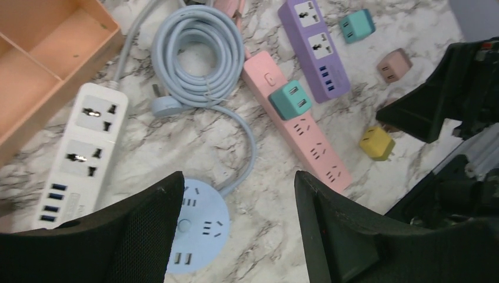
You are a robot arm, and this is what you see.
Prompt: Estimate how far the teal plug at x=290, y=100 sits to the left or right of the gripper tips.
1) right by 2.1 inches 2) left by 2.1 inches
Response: 1)

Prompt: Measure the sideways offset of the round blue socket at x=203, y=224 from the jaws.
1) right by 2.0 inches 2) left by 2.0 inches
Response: 2)

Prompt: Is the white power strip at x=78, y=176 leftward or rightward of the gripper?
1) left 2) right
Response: 1)

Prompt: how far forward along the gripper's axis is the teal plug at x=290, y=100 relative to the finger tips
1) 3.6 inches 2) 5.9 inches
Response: 2)

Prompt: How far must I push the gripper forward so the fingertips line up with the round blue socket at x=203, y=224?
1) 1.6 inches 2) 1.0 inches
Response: 1)

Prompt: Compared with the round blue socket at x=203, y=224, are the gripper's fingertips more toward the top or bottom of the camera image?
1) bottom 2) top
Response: 2)

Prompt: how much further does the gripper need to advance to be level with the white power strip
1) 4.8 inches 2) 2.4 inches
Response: 2)

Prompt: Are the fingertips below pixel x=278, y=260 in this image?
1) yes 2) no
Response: 2)

